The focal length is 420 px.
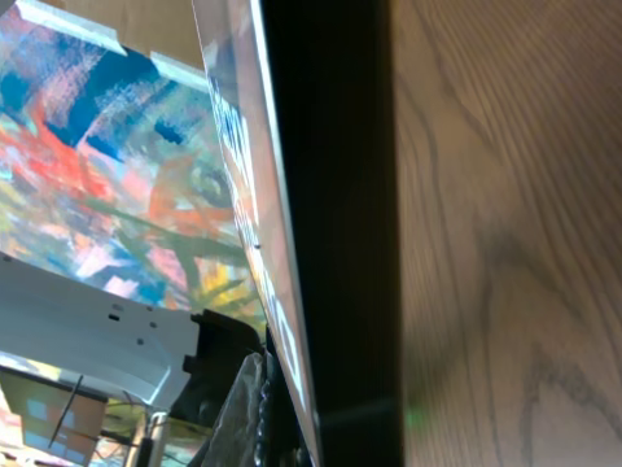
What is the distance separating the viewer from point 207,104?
0.786m

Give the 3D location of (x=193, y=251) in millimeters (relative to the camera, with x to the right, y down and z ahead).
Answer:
(-312, 46, 1092)

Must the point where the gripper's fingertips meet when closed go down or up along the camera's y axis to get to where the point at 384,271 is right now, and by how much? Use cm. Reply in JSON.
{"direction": "up", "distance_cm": 3.0}

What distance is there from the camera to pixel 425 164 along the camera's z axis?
1.391ft

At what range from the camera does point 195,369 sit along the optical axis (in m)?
0.325

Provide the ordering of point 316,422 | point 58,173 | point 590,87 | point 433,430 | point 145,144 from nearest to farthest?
point 316,422 < point 590,87 < point 433,430 < point 145,144 < point 58,173

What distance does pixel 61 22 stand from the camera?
2.221 feet

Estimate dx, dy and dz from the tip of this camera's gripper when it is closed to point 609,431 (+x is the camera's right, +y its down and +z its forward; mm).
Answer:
(146, 56, 111)

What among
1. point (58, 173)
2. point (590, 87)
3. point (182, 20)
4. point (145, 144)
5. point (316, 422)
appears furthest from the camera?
point (58, 173)

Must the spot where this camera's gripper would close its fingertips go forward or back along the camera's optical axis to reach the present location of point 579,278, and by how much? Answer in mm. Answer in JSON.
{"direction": "forward", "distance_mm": 148}

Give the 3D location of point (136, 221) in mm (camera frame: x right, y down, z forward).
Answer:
(-436, -31, 1014)

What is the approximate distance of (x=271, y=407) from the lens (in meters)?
0.072

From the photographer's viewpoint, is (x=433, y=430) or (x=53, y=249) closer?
(x=433, y=430)

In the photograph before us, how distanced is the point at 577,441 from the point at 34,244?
1238 mm

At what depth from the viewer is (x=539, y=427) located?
0.772ft

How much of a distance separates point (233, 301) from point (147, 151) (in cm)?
55.0

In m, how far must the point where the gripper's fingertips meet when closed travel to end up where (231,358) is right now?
0.264

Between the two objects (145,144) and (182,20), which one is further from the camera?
(145,144)

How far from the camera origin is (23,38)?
0.696m

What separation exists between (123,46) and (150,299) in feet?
2.558

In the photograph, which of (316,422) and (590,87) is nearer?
(316,422)

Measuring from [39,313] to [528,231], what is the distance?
13.48 inches

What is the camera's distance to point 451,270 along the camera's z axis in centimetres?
33.9

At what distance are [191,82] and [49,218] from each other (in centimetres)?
56.5

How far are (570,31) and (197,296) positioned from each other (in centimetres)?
111.3

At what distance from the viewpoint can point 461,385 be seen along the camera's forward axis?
293 millimetres

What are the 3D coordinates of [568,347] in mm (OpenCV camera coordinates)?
(136, 60, 236)
